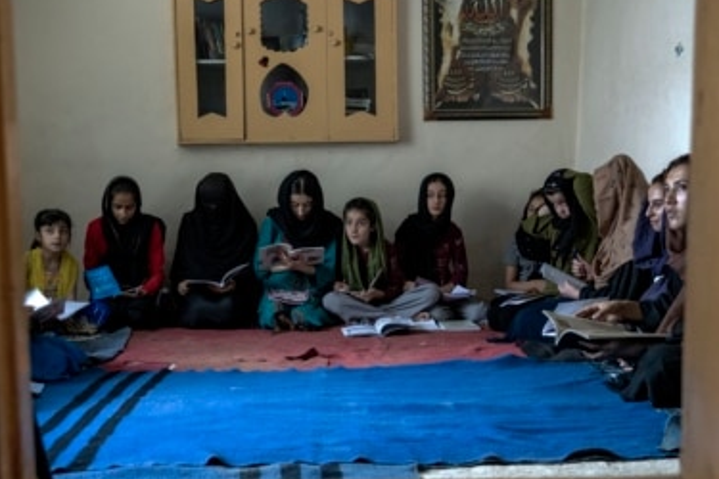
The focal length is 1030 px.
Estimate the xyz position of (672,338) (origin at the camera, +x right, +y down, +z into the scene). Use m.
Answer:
(0.97, 0.31, 3.18)

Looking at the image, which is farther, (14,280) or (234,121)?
(234,121)

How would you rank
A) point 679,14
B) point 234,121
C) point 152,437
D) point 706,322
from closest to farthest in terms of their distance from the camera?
1. point 706,322
2. point 152,437
3. point 679,14
4. point 234,121

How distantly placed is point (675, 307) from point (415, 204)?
2.07m

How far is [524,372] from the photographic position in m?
3.29

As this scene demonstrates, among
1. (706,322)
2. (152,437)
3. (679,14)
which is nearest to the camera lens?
(706,322)

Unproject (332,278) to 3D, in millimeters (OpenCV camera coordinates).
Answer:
(-122, 180, 4678)

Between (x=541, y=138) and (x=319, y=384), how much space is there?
2.39 metres

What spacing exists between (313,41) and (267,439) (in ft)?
9.10

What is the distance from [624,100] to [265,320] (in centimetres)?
182

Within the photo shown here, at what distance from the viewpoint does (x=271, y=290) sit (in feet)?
15.2

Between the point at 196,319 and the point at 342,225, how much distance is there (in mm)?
814

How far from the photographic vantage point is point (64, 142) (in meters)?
5.12

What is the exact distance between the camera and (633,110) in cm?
431

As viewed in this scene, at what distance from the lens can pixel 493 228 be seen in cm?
521

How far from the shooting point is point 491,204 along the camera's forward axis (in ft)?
17.0

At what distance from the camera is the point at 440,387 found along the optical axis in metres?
3.11

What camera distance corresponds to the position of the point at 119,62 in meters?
5.07

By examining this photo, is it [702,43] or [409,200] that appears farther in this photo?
[409,200]

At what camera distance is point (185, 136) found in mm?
5034

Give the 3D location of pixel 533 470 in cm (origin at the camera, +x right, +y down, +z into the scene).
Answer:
(40, 52, 231)

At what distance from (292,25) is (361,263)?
3.90ft
